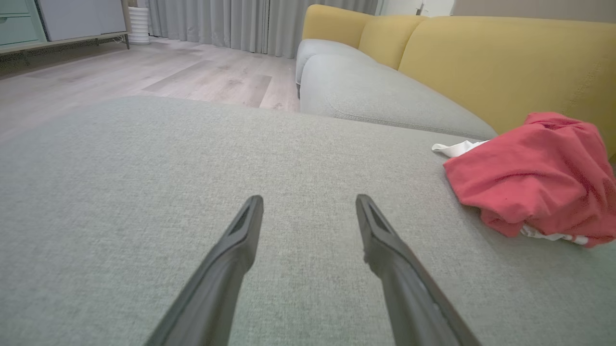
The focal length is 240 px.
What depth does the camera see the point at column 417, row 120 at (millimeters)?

629 millimeters

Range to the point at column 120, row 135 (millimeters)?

266 millimeters

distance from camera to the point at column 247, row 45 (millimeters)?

3195 millimeters

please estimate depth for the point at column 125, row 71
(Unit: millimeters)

1646 millimeters

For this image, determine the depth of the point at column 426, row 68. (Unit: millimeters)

1210 millimeters

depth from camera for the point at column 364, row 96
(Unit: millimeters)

677 millimeters

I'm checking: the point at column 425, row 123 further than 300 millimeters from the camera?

Yep

